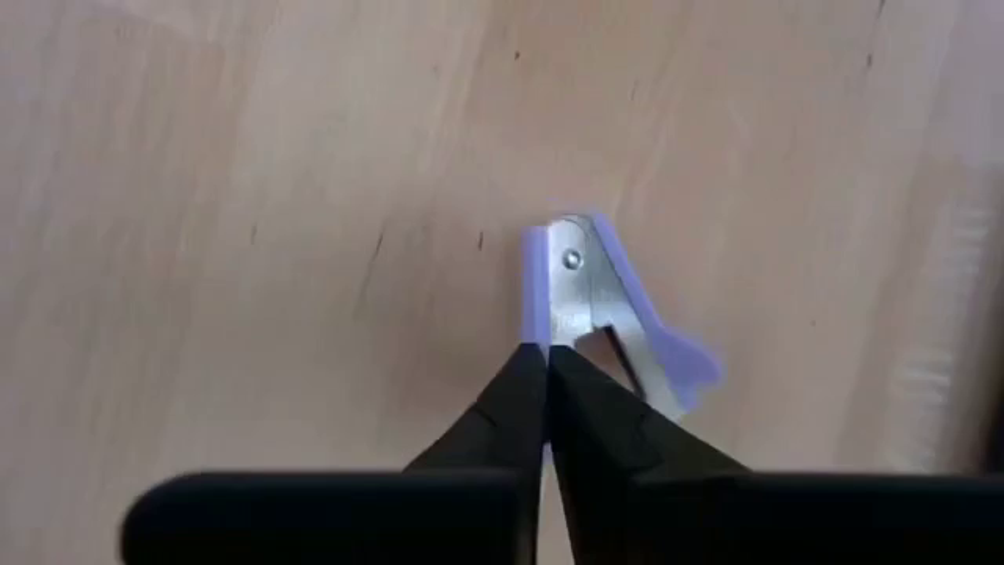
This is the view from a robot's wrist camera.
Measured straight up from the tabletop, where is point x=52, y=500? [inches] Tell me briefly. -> It's 0.0 inches up.
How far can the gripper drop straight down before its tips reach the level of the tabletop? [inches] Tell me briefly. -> I'd estimate 0.9 inches.
